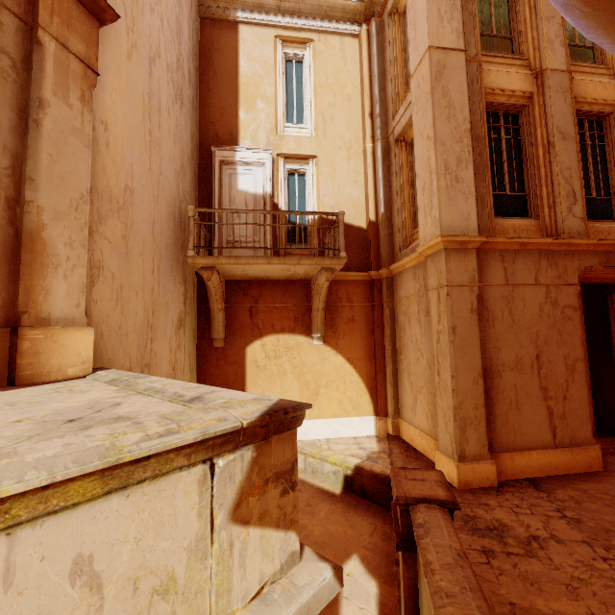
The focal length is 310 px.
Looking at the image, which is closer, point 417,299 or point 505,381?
point 505,381

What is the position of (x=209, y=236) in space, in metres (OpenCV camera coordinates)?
(-2.74, -1.96, 8.55)

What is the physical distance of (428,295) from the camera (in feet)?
22.6

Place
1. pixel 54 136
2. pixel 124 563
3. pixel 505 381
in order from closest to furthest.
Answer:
1. pixel 124 563
2. pixel 54 136
3. pixel 505 381

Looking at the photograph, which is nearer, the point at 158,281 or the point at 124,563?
the point at 124,563

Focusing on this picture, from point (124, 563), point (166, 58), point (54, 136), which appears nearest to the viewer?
point (124, 563)

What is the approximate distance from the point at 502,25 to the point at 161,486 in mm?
10856

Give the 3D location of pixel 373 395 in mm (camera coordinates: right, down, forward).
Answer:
(1898, 2535, 8867)

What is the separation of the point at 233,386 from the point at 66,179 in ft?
20.0

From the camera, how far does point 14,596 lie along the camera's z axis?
2.96ft

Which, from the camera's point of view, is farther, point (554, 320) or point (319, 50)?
point (319, 50)

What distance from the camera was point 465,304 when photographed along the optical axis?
230 inches

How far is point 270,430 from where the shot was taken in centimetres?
162

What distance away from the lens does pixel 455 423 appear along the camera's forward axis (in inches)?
221

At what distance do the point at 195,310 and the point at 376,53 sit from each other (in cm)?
932

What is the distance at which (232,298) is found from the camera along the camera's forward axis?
858 cm

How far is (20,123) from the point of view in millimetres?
3199

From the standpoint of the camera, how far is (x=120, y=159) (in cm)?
476

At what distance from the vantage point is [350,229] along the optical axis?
9281mm

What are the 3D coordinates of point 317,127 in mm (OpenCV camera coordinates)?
(310, -5530, 9438)

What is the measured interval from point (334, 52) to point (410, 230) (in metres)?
6.47

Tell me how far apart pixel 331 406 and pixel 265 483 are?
24.2 feet

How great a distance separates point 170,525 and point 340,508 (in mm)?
6083
